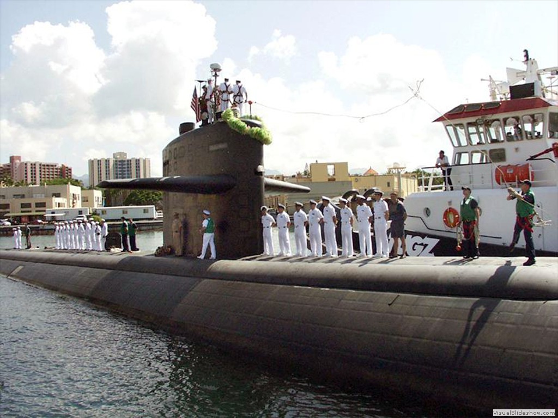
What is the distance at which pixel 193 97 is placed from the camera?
41.9ft

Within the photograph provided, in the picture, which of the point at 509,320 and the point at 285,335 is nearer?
the point at 509,320

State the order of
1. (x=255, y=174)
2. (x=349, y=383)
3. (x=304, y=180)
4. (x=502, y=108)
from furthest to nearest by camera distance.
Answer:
(x=304, y=180), (x=502, y=108), (x=255, y=174), (x=349, y=383)

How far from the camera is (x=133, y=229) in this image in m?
18.1

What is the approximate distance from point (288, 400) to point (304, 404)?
0.89 feet

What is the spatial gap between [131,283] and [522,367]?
32.4 feet

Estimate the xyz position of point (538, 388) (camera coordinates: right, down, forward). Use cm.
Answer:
(247, 171, 531)

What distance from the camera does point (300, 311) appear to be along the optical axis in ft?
27.0

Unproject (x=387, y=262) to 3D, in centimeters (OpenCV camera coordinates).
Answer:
(175, 85, 898)

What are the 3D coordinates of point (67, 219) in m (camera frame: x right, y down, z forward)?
(-27.23, 1.30, 72.06)

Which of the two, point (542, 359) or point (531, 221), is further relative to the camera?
point (531, 221)

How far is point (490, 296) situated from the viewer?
6512 millimetres

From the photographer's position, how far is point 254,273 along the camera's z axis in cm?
993

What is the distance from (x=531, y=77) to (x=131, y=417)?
13756mm

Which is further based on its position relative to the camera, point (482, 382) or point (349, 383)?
point (349, 383)

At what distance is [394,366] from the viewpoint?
6.56 m

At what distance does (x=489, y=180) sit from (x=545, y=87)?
305 cm

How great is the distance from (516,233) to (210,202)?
637 cm

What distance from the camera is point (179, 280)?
11719 millimetres

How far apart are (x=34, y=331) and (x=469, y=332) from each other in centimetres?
956

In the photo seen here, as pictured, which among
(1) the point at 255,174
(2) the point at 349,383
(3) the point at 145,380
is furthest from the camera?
(1) the point at 255,174

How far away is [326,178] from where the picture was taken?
178 feet

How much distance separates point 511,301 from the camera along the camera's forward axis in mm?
6258
